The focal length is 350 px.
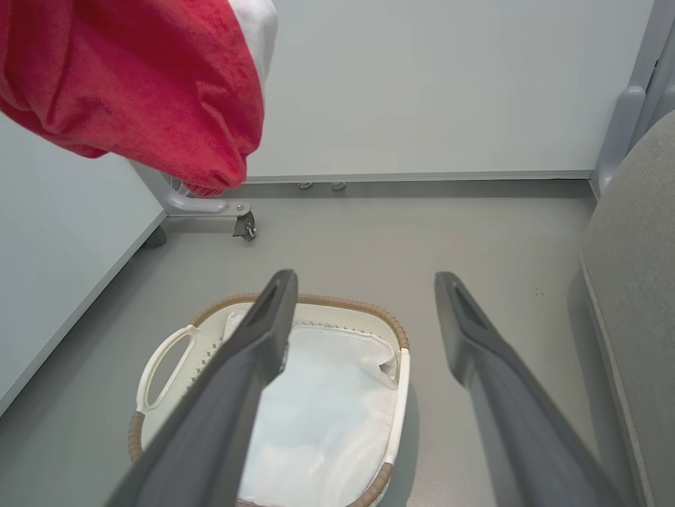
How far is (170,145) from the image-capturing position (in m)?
0.18

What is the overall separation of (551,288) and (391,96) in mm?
435

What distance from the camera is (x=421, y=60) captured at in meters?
0.57

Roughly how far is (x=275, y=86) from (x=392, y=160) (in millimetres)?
271

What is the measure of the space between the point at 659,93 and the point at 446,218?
39.6 centimetres

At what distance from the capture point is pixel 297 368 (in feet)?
1.63

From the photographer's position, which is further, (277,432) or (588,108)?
(588,108)

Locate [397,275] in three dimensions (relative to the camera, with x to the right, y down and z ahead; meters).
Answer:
(0.113, 0.042, 0.641)

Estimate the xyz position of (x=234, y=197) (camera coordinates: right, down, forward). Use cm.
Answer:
(-28.0, -15.2, 95.2)

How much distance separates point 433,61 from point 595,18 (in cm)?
23.6

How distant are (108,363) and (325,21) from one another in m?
0.71

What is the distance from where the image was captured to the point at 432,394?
47.7cm

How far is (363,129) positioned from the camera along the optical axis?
2.260 feet

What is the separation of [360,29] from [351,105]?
5.14 inches

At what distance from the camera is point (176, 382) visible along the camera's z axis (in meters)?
0.44

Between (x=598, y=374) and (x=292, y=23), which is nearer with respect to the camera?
(x=598, y=374)

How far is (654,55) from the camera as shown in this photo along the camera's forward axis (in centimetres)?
47.9

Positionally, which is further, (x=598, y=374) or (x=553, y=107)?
(x=553, y=107)

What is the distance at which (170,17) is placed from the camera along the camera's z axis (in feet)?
0.50

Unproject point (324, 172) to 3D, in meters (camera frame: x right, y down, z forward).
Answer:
(-0.029, -0.183, 0.786)

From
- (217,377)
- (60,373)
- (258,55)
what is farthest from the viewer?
(60,373)

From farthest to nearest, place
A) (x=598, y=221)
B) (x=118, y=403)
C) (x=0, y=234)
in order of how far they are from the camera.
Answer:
(x=118, y=403)
(x=0, y=234)
(x=598, y=221)

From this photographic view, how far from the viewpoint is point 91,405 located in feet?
1.92
